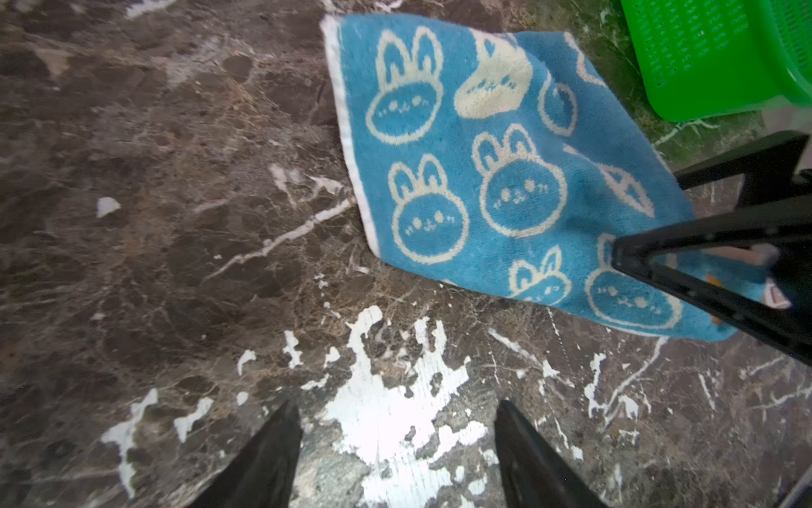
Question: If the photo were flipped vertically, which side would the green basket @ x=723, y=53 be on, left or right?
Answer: right

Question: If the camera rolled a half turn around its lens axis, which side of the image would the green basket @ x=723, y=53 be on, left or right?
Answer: left

